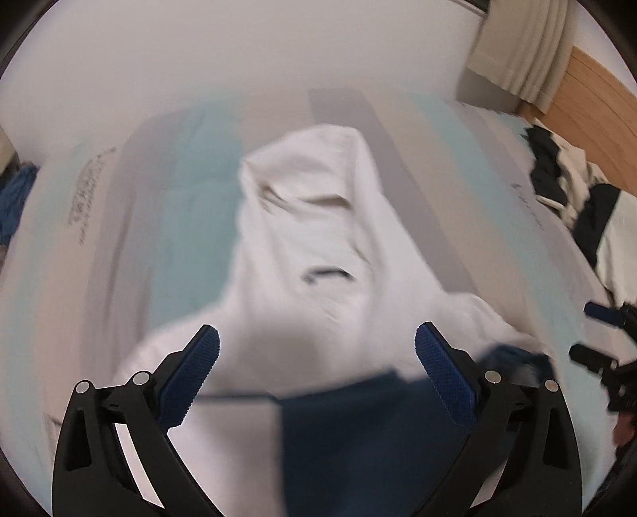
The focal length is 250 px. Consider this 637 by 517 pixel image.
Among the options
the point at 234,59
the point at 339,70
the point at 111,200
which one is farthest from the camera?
the point at 339,70

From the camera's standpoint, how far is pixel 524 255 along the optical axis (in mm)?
324

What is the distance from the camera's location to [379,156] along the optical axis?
394 millimetres

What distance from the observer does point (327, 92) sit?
488mm

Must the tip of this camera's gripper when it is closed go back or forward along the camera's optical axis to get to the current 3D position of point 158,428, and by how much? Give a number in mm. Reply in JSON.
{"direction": "back", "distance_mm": 89}

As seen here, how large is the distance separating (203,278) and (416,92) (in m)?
0.74

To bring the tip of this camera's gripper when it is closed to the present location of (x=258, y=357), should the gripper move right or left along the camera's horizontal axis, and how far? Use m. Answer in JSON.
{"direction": "left", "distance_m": 0.055}

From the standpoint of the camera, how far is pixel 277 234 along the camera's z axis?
289mm

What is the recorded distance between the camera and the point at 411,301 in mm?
249

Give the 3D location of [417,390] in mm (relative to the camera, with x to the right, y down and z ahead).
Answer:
(98, 123, 199)

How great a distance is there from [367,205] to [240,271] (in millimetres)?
164

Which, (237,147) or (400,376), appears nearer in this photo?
(400,376)

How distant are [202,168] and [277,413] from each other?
37.6 cm

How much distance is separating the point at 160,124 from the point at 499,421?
0.66m

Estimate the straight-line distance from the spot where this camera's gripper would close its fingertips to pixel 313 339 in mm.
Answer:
110

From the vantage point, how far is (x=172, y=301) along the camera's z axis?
253 millimetres

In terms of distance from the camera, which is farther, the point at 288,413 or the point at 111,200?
the point at 111,200

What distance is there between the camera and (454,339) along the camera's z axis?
218 mm

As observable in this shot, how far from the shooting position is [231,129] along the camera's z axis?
1.344 feet

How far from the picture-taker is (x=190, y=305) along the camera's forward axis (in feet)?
0.83

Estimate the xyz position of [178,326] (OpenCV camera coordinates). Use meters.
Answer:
(-0.149, 0.069, 0.229)

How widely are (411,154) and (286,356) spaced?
0.41 m

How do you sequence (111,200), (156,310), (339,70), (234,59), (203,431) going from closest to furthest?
(203,431), (156,310), (111,200), (234,59), (339,70)

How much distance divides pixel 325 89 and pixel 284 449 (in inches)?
26.73

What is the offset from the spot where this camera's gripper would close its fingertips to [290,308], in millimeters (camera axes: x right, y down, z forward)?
(-25, 11, 111)

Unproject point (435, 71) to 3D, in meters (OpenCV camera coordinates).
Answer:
(0.359, -0.575, 0.503)

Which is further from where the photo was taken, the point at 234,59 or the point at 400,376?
the point at 234,59
